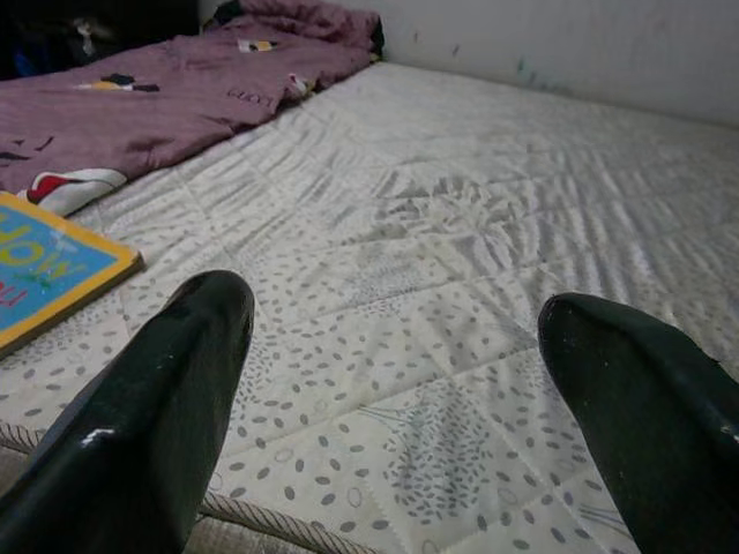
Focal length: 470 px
1. Distance between pixel (x=5, y=281) and pixel (x=73, y=234) please
Report lengths in centimeters.
7.6
2. Distance between pixel (x=80, y=187) and pixel (x=131, y=77) please
Report lengths in centimeters.
46.4
3. Distance between pixel (x=442, y=457) and pixel (x=260, y=32) please
Report lengths in centimeters.
127.0
